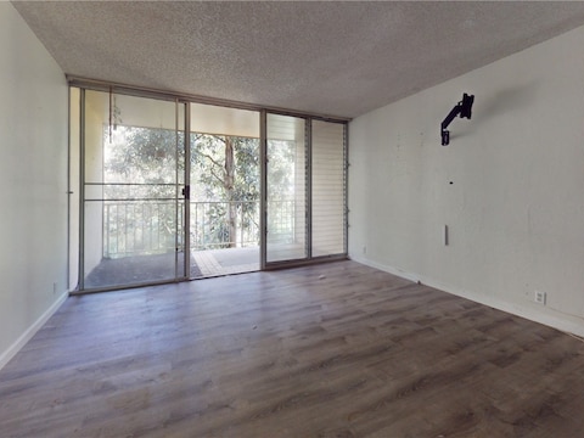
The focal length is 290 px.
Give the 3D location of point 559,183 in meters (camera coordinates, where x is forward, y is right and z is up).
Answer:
(2.36, 2.22, 0.30)

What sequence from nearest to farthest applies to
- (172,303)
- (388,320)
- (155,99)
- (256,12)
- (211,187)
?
(256,12) < (388,320) < (172,303) < (155,99) < (211,187)

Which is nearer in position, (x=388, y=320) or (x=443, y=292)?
(x=388, y=320)

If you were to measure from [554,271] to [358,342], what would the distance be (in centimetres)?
179

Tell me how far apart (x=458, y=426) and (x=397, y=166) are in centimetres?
326

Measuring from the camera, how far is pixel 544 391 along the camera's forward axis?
5.27ft

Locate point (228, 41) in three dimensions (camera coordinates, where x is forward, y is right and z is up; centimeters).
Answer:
(246, -53, 148)

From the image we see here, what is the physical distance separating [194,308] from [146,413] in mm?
1439

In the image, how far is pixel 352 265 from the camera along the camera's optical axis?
15.1ft

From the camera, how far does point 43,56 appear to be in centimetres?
256

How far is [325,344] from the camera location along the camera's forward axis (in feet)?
7.08

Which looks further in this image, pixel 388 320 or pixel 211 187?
pixel 211 187

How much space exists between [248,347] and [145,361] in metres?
0.69

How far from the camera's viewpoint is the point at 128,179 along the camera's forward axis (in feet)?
11.7

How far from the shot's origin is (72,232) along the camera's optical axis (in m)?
3.35

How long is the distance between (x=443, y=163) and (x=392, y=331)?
81.9 inches

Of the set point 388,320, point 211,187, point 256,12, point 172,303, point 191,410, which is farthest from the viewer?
point 211,187

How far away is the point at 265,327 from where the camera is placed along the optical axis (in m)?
2.46

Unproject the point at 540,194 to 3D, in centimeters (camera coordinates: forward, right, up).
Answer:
(247, 216, 22)

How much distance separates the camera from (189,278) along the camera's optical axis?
390 cm

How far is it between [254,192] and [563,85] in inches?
236

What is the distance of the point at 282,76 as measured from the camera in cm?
317

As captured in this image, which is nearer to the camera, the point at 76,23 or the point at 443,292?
the point at 76,23
